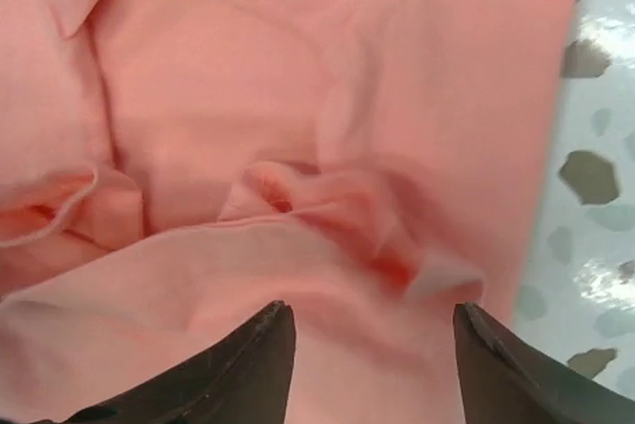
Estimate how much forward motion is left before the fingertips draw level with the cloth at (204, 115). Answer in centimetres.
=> Approximately 9 cm
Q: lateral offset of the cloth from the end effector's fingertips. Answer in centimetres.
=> 7 cm left
